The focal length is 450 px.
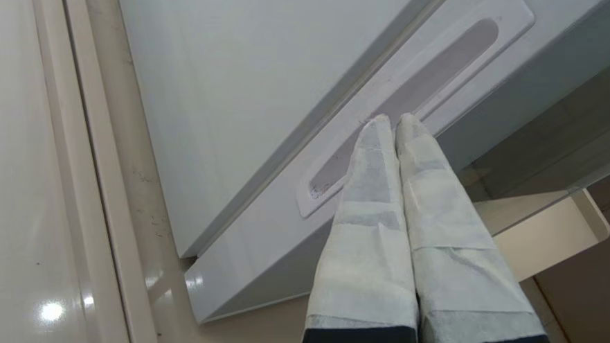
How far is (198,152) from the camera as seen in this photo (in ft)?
1.069

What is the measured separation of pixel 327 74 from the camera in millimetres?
210

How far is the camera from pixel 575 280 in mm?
2023

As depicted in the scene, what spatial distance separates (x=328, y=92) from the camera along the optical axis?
20.8 centimetres

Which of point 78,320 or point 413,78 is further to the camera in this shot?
point 78,320

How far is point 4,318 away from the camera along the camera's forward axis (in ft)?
0.981

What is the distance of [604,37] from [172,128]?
1.005 feet

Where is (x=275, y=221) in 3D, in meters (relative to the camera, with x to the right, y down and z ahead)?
(-0.015, 0.027, 0.252)

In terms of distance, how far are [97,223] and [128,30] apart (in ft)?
0.674

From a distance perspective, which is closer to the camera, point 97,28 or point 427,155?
point 427,155

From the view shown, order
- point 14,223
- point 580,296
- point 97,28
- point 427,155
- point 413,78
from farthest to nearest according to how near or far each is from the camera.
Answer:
point 580,296 → point 97,28 → point 14,223 → point 413,78 → point 427,155

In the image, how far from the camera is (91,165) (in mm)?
358

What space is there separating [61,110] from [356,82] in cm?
27.1

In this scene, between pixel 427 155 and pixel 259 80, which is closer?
pixel 427 155

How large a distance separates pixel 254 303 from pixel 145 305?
0.074 m

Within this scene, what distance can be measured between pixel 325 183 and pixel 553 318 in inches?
92.71

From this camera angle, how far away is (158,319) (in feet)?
1.131

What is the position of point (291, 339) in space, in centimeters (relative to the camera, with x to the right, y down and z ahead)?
(-1.0, 14.2, 39.1)

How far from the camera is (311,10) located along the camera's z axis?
0.222 meters

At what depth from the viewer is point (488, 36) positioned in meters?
0.146

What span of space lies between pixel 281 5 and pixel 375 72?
0.082 metres

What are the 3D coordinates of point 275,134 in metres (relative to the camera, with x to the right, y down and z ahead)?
(-0.015, -0.020, 0.247)

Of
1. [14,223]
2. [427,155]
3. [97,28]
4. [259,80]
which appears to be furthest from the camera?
[97,28]
